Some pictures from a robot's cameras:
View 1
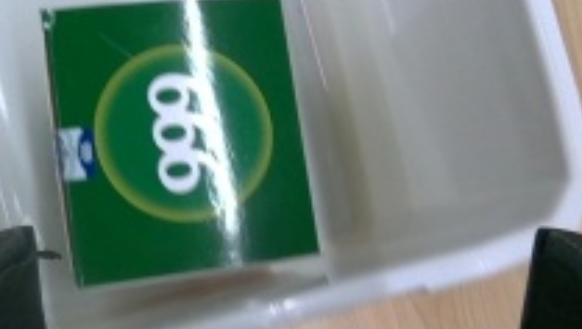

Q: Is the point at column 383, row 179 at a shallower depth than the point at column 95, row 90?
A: Nope
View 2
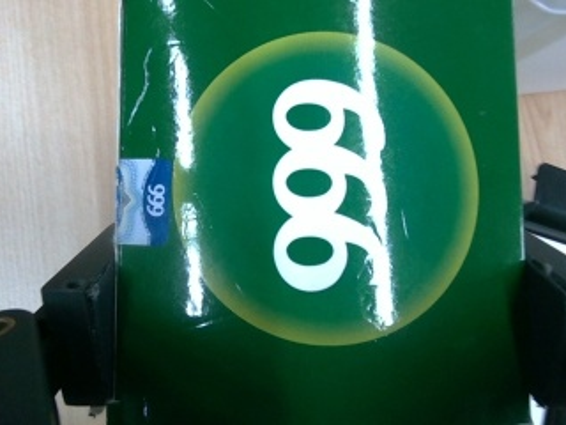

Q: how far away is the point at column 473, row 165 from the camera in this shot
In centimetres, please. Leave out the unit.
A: 7.6
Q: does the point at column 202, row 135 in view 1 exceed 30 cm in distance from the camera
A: Nope
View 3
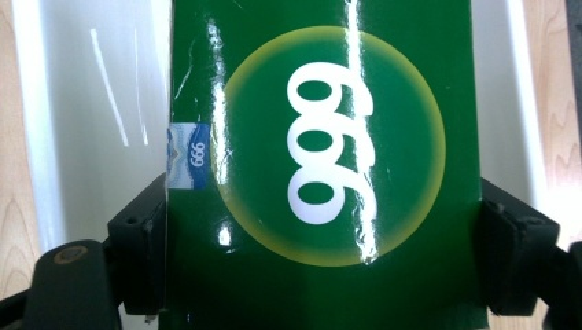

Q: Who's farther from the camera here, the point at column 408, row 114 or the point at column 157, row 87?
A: point at column 157, row 87
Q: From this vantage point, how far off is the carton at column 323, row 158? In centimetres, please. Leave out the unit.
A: 7.4
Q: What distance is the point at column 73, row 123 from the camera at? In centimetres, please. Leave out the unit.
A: 20.6
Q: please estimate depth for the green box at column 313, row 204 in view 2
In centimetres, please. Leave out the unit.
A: 7.4
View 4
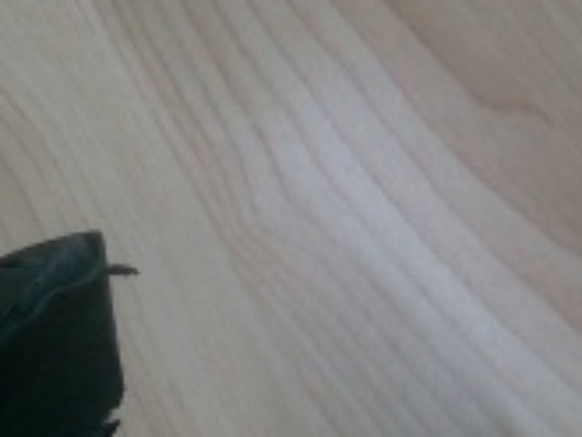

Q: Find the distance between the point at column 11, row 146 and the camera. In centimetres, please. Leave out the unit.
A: 18.3
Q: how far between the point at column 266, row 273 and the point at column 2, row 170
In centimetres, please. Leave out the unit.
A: 6.3
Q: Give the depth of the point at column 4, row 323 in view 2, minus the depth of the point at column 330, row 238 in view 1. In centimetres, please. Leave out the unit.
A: -20.5
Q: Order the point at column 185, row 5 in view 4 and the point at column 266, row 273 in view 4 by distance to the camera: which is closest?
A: point at column 266, row 273 in view 4
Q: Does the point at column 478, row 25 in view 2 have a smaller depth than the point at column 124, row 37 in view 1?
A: Yep
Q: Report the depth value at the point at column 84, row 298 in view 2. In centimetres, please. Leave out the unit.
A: 6.3
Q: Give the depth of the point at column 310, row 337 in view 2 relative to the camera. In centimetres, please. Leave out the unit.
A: 7.3
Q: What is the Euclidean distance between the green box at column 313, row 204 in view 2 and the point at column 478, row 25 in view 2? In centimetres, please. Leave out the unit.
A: 4.8
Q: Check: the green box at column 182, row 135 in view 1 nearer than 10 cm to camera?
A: Nope
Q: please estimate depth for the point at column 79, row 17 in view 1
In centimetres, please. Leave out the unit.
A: 18.5
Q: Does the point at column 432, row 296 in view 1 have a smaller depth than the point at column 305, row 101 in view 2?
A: Nope
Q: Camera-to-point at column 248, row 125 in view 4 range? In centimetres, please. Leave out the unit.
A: 18.5
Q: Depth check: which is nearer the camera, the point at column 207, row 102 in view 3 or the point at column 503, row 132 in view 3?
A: point at column 207, row 102 in view 3
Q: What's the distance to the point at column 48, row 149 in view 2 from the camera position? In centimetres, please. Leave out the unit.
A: 19.2
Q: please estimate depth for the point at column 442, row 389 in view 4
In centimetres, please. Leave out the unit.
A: 16.1
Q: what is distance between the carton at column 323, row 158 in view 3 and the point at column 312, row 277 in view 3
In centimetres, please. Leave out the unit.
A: 2.9
